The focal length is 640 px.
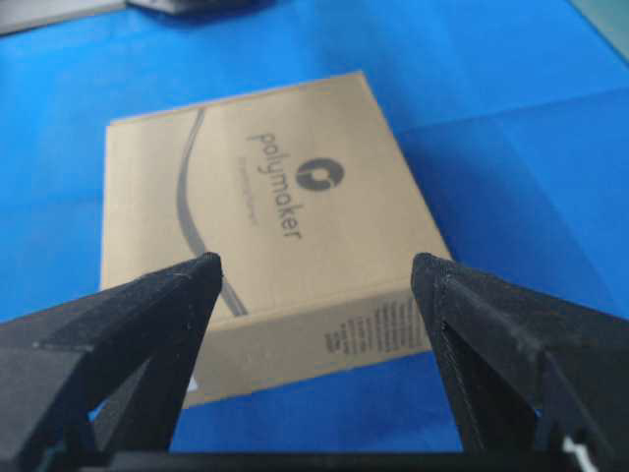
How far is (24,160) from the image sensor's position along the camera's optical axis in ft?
1.937

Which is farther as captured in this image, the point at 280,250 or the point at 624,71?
the point at 624,71

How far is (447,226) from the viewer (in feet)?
1.575

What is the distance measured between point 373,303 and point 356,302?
0.011m

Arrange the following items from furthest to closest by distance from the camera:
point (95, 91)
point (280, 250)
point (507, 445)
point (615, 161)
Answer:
point (95, 91) → point (615, 161) → point (280, 250) → point (507, 445)

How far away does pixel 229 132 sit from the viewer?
0.475 m

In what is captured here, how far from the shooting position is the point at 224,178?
0.440 meters

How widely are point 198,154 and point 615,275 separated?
302 millimetres

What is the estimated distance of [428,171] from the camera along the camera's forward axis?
1.713 feet

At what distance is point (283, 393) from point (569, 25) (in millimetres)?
482

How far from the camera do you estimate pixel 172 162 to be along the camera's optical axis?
45.7 cm

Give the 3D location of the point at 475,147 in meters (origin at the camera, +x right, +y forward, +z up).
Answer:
(0.138, 0.535, 0.081)

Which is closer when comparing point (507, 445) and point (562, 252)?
point (507, 445)

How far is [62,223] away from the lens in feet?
1.729

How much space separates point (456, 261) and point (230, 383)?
18.1 cm

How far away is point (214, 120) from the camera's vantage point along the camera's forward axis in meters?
0.486

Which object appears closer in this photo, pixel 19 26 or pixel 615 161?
pixel 615 161

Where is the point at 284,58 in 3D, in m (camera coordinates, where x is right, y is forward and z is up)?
(-0.027, 0.659, 0.193)

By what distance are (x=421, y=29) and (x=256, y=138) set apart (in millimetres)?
293

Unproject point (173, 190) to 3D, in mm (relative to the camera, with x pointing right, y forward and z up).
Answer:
(-94, 437, 38)

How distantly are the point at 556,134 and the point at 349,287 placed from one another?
27.7 centimetres

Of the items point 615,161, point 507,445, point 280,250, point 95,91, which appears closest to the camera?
point 507,445

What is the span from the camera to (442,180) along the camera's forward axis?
513 mm
